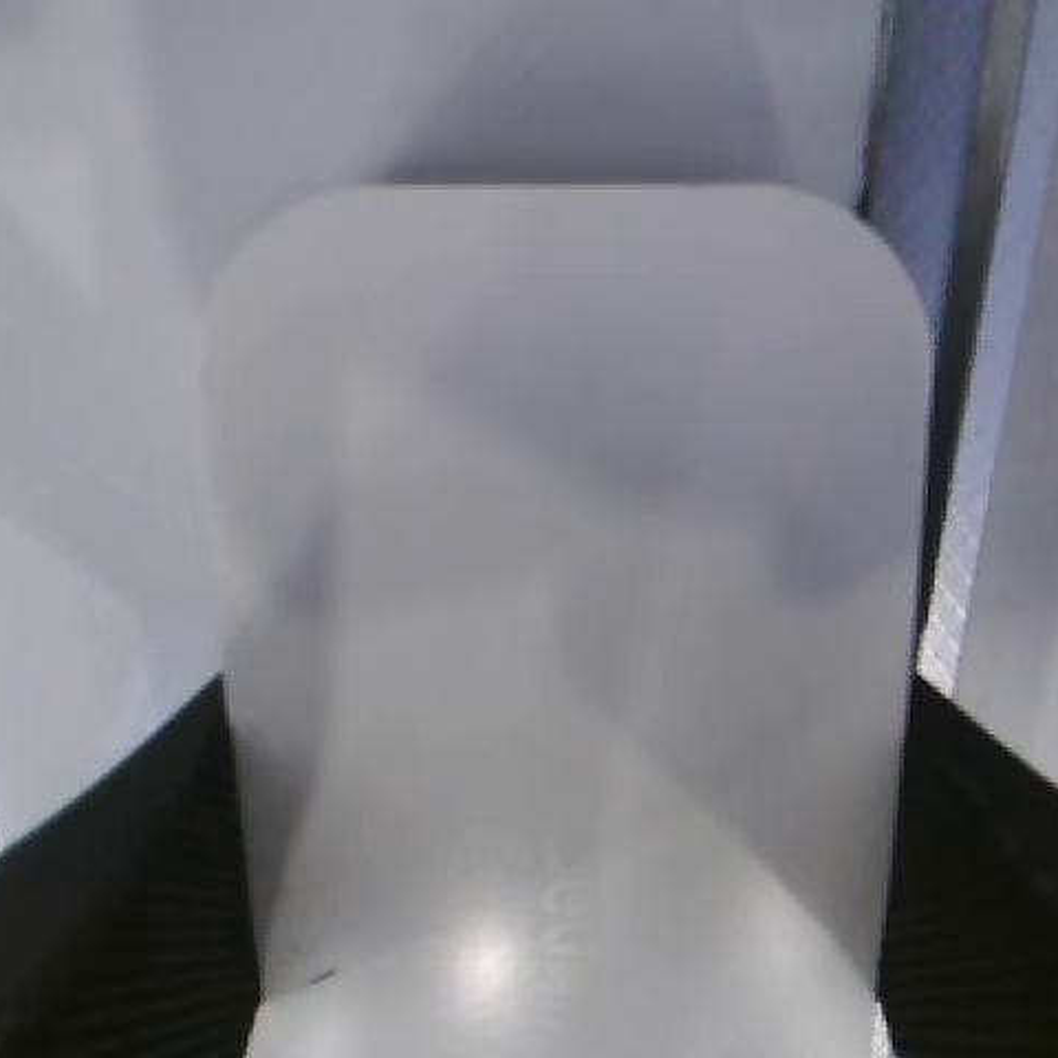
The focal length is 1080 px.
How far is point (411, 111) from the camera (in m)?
0.112
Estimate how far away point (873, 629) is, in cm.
9.7
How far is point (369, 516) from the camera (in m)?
0.095
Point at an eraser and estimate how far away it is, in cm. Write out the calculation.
Position in the image: (571, 640)
Opposite edges: (228, 621), (911, 621)
Span in the image = 911 − 228 = 683 px
Real span ≈ 6.1 cm
Distance from the camera = focal length × real span ÷ span in the image = 1080 × 6.1 ÷ 683 = 9.6 cm
